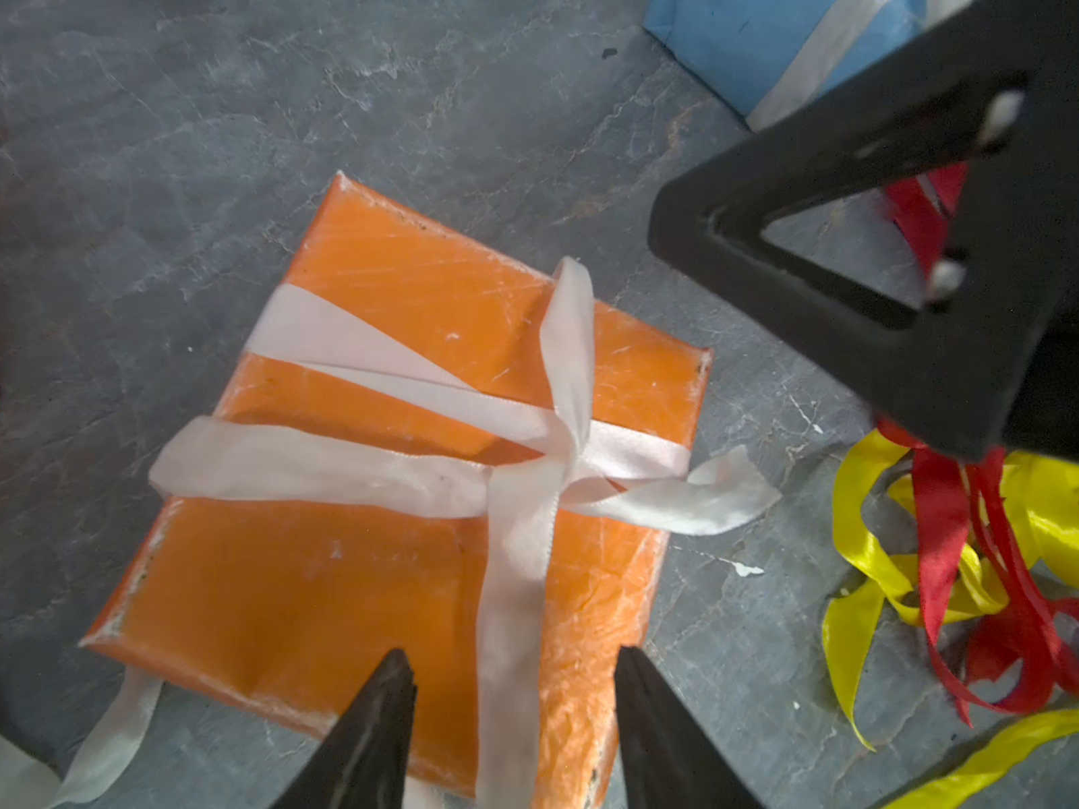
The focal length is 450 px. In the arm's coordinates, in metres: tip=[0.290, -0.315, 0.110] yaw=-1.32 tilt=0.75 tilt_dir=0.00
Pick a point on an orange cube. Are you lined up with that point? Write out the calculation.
Orange cube: at (288, 595)
Where the gripper would land if lowered vertically: (500, 651)
Offset right in the image ≈ -0.051 m
Offset up in the image ≈ 0.012 m
Image right, in the arm's axes = (cos(yaw), sin(yaw)) = (cos(-1.32), sin(-1.32)) = (0.248, -0.969)
Image up, in the arm's axes = (-sin(yaw), cos(yaw)) = (0.969, 0.248)
Move = offset right * image right + offset up * image up = -0.051 * (0.248, -0.969) + 0.012 * (0.969, 0.248) = (-0.001, 0.052) m
Target = tip + move = (0.290, -0.315) + (-0.001, 0.052) = (0.289, -0.263) m
Distance to move = sqrt((-0.001)^2 + 0.052^2) = 0.052 m
Lined up (within 0.02 m)? 0.052 >= 0.02, so no
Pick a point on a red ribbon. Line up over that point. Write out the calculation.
Red ribbon: at (936, 518)
Where the gripper would land if lowered vertically: (500, 651)
Offset right in the image ≈ 0.228 m
Offset up in the image ≈ 0.031 m
Image right, in the arm's axes = (cos(yaw), sin(yaw)) = (cos(-1.32), sin(-1.32)) = (0.248, -0.969)
Image up, in the arm's axes = (-sin(yaw), cos(yaw)) = (0.969, 0.248)
Move = offset right * image right + offset up * image up = 0.228 * (0.248, -0.969) + 0.031 * (0.969, 0.248) = (0.087, -0.213) m
Target = tip + move = (0.290, -0.315) + (0.087, -0.213) = (0.377, -0.528) m
Distance to move = sqrt(0.087^2 + (-0.213)^2) = 0.230 m
Lined up already (within 0.02 m)? 0.230 >= 0.02, so no
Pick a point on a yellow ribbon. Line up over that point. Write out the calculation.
Yellow ribbon: at (850, 491)
Where the gripper would land if lowered vertically: (500, 651)
Offset right in the image ≈ 0.184 m
Offset up in the image ≈ 0.044 m
Image right, in the arm's axes = (cos(yaw), sin(yaw)) = (cos(-1.32), sin(-1.32)) = (0.248, -0.969)
Image up, in the arm's axes = (-sin(yaw), cos(yaw)) = (0.969, 0.248)
Move = offset right * image right + offset up * image up = 0.184 * (0.248, -0.969) + 0.044 * (0.969, 0.248) = (0.088, -0.167) m
Target = tip + move = (0.290, -0.315) + (0.088, -0.167) = (0.378, -0.482) m
Distance to move = sqrt(0.088^2 + (-0.167)^2) = 0.189 m
Lined up already (within 0.02 m)? 0.189 >= 0.02, so no
